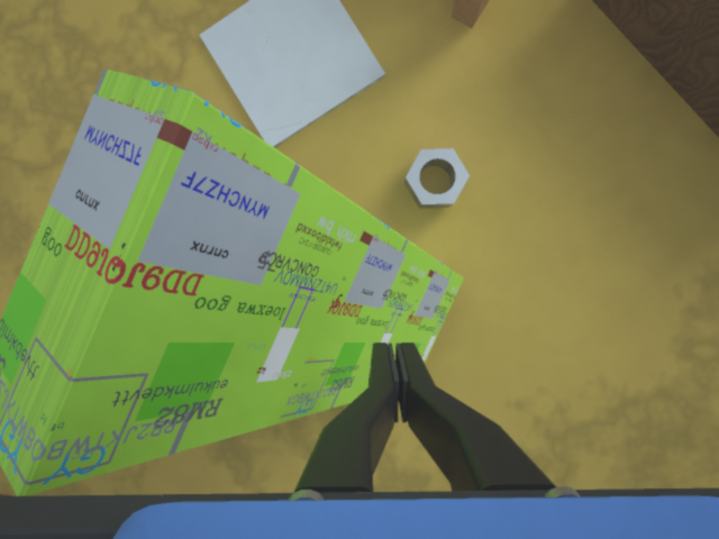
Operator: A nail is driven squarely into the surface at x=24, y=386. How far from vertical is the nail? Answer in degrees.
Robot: 26 deg
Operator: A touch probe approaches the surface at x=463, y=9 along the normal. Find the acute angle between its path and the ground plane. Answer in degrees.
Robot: 0 deg
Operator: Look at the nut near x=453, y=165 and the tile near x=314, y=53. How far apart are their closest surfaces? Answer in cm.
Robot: 5 cm
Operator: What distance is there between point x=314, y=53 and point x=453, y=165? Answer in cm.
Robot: 11 cm
